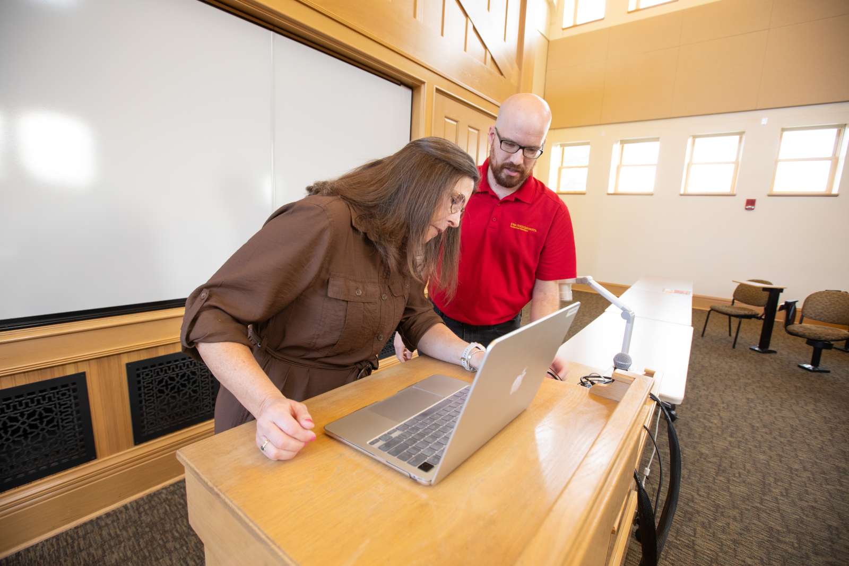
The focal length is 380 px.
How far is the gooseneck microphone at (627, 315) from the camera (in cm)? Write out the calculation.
Opposite edges: (565, 279), (630, 367)
Physical span across the line of sight ≈ 30.3 cm
Apparent span = √((630 - 565)² + (367 - 279)²) = 109 px
Depth = focal length × physical span / apparent span = 380 × 30.3 / 109 = 105.6 cm
